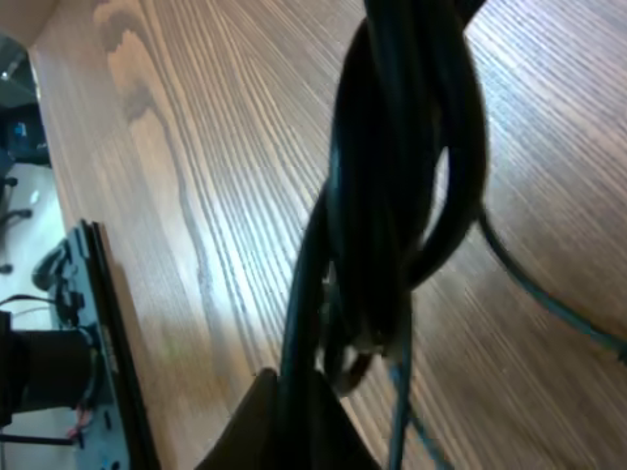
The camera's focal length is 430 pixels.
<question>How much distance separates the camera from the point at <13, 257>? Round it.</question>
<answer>approximately 218cm</answer>
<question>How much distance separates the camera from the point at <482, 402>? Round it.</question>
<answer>approximately 22cm</answer>
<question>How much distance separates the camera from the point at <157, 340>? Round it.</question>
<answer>approximately 35cm</answer>
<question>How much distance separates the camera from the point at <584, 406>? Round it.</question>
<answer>approximately 19cm</answer>
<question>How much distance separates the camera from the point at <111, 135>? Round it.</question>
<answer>approximately 45cm</answer>
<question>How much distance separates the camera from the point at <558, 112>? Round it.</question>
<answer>approximately 22cm</answer>
